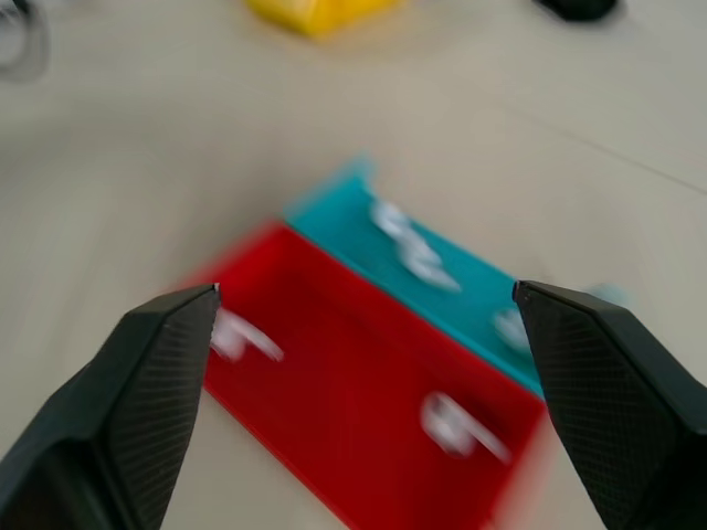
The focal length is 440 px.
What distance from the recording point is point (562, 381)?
8.2 centimetres

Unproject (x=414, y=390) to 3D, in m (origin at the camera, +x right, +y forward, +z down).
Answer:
(0.034, 0.219, 0.063)

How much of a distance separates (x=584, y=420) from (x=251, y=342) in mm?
179

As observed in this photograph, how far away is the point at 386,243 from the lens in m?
0.270

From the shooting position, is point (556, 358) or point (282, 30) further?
point (282, 30)

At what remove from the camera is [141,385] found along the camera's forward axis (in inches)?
2.49

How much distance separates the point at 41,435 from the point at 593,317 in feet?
0.275

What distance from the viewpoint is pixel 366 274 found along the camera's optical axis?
0.226 metres

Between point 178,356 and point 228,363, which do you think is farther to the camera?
point 228,363

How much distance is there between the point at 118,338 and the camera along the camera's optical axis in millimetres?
70

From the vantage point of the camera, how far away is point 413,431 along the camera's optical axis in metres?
0.204

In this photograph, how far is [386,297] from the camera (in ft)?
0.729

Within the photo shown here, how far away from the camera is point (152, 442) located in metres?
0.066

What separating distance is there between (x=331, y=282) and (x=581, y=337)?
0.173 meters

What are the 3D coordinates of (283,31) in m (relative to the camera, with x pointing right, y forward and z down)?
(-0.067, 0.451, -0.243)

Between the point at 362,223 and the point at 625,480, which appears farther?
the point at 362,223

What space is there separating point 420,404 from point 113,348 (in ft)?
0.565
